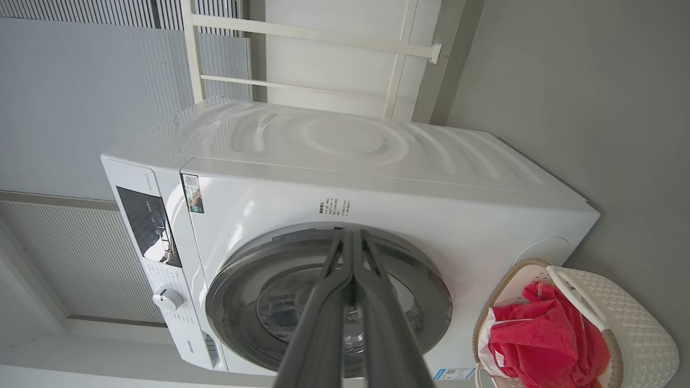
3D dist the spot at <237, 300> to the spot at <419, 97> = 1.17 m
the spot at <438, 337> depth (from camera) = 0.55 m
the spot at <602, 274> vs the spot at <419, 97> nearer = the spot at <602, 274>
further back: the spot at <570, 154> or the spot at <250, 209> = the spot at <570, 154>
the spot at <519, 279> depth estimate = 0.48 m
